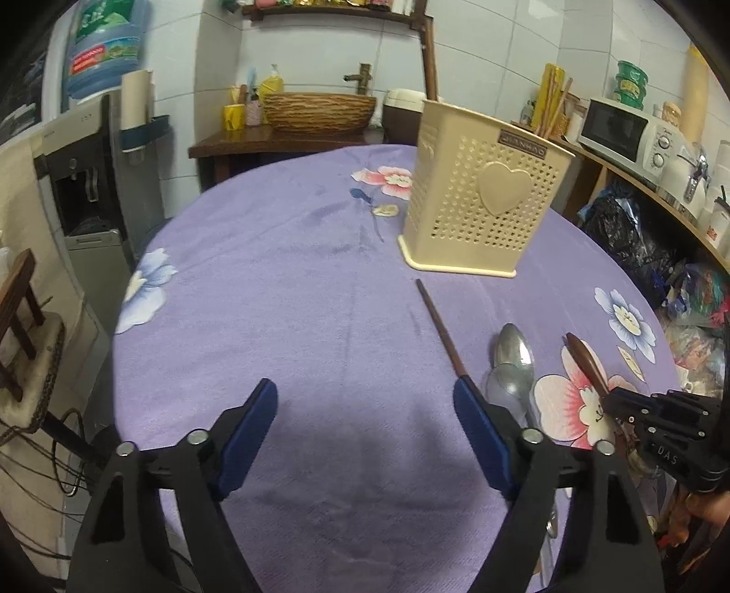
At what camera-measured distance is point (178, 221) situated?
0.280m

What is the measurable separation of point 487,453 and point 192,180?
1.046 metres

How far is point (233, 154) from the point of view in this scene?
27.93 inches

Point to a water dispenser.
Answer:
(91, 174)

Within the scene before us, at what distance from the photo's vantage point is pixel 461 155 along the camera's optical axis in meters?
0.186

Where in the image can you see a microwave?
(630, 132)

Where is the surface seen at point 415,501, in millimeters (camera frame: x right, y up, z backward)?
(26, -103, -120)

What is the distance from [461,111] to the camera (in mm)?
158

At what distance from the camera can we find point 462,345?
20.4 centimetres

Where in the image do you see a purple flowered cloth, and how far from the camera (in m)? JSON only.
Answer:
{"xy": [274, 283], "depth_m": 0.222}

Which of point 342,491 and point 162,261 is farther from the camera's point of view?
point 162,261

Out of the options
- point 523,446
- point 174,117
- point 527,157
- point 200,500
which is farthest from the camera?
point 174,117

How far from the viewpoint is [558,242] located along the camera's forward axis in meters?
0.390

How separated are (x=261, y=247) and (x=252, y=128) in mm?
893

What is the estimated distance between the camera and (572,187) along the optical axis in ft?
2.950

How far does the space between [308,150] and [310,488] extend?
2.647 feet

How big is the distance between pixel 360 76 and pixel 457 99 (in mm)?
472

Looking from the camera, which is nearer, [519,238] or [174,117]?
[519,238]

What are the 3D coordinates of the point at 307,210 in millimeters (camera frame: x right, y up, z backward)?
(-71, 118, -323)

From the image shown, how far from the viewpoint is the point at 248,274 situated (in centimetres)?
22.5
